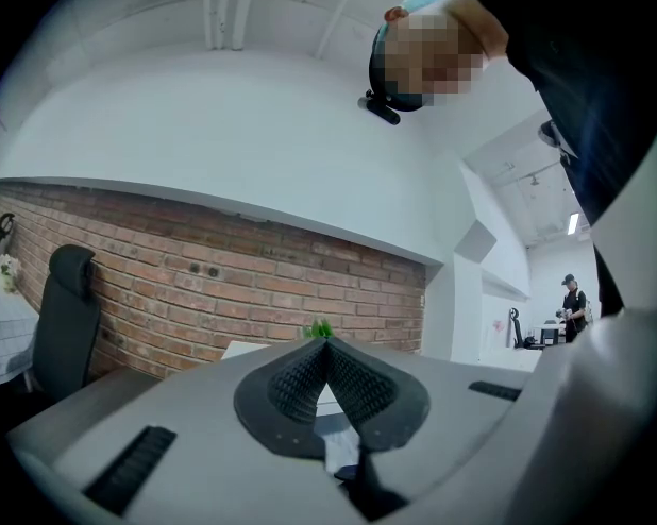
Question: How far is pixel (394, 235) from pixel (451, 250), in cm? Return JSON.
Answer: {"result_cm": 39.4}

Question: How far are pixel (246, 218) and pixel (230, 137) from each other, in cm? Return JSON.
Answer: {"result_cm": 33.4}

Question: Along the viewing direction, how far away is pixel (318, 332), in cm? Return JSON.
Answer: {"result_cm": 31.3}

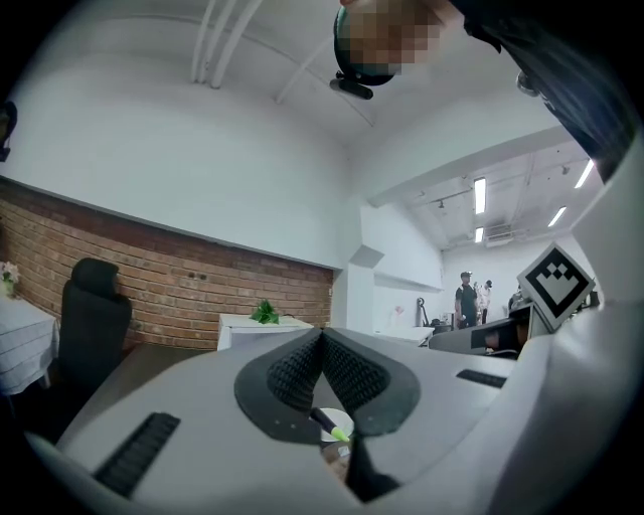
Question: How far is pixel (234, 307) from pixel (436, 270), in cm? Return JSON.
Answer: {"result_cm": 535.3}

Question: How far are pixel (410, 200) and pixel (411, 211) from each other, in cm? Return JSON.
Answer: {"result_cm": 47.3}

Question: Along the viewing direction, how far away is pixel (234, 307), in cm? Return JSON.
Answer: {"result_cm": 87.3}

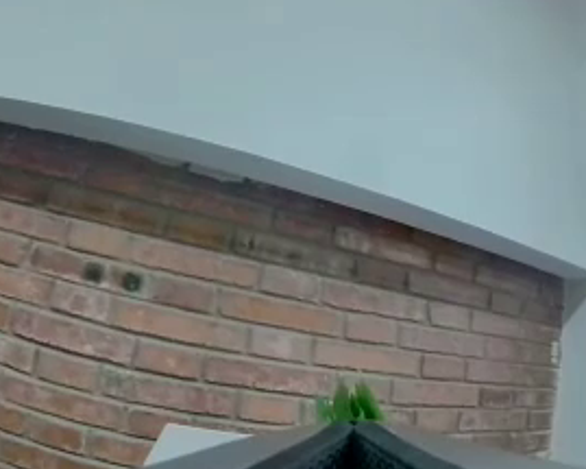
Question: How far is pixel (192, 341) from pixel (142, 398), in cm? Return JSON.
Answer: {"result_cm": 13.2}

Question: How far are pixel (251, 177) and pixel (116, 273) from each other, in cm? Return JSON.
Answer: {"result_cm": 29.3}

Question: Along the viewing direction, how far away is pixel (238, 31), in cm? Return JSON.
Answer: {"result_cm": 58.8}

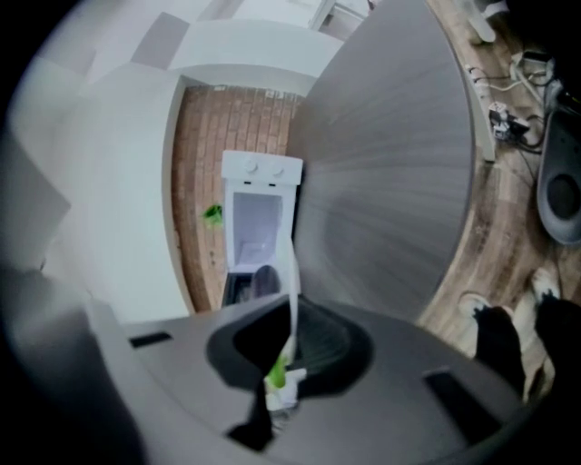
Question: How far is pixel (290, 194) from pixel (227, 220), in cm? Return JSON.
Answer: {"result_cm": 23.1}

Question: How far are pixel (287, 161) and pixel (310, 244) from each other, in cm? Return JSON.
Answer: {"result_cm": 25.6}

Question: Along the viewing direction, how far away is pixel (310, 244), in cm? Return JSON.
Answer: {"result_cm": 36.2}

